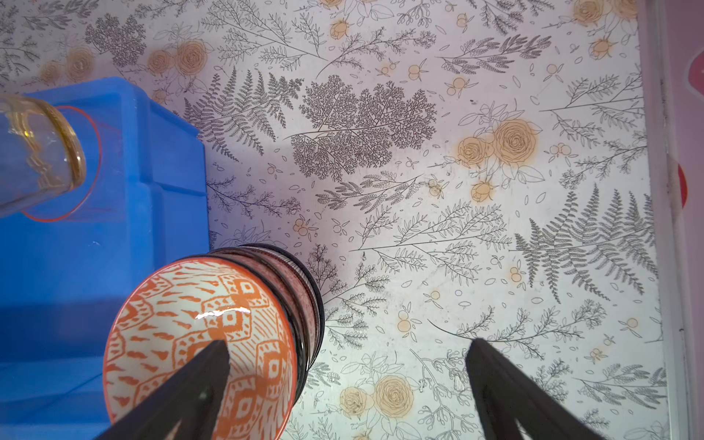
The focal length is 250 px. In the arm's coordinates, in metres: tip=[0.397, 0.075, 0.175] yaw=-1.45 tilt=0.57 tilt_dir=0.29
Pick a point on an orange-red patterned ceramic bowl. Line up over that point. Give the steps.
Orange-red patterned ceramic bowl: pixel (160, 327)
Going straight down, the gripper lands at: (362, 282)
Offset right in the image ≈ -0.137 m
Offset up in the image ≈ -0.016 m
Image right, in the arm's axes = (cos(yaw), sin(yaw)) = (cos(-1.45), sin(-1.45)) = (0.121, -0.993)
Image up, in the arm's axes = (-sin(yaw), cos(yaw)) = (0.993, 0.121)
Move = offset right × image right + offset up × image up = -0.137 × (0.121, -0.993) + (-0.016) × (0.993, 0.121) = (-0.032, 0.134) m
New position = tip + move = (0.397, 0.075) + (-0.032, 0.134) = (0.365, 0.209) m
Length of the move = √((-0.032)² + 0.134²) = 0.138 m
Lined up to begin with (within 0.02 m)? 0.138 ≥ 0.02, so no
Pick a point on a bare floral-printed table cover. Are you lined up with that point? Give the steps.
Bare floral-printed table cover: pixel (419, 198)
Going straight down, the gripper lands at: (362, 282)
Offset right in the image ≈ 0.059 m
Offset up in the image ≈ 0.080 m
Image right, in the arm's axes = (cos(yaw), sin(yaw)) = (cos(-1.45), sin(-1.45)) = (0.121, -0.993)
Image up, in the arm's axes = (-sin(yaw), cos(yaw)) = (0.993, 0.121)
Move = offset right × image right + offset up × image up = 0.059 × (0.121, -0.993) + 0.080 × (0.993, 0.121) = (0.087, -0.049) m
New position = tip + move = (0.397, 0.075) + (0.087, -0.049) = (0.484, 0.026) m
Length of the move = √(0.087² + (-0.049)²) = 0.100 m
Lined up (within 0.02 m)? 0.100 ≥ 0.02, so no
